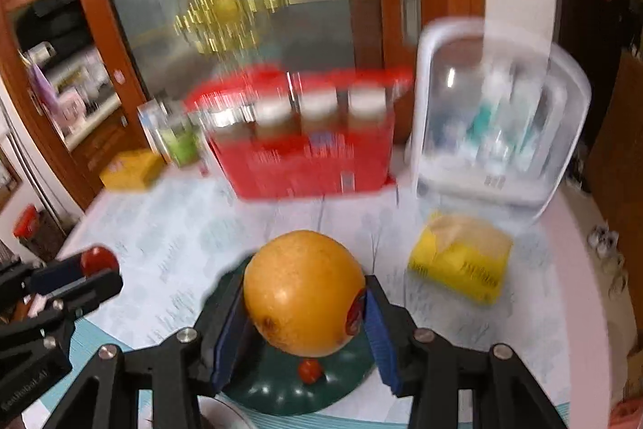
Planning a pinch grasp on the large orange: how wide is it?
Answer:
48mm
Distance from camera: which is greater, the large orange or the yellow packet?
Answer:
the yellow packet
What is the direct line distance between the yellow packet at (463, 260) and the large orange at (303, 299)?
Answer:
290mm
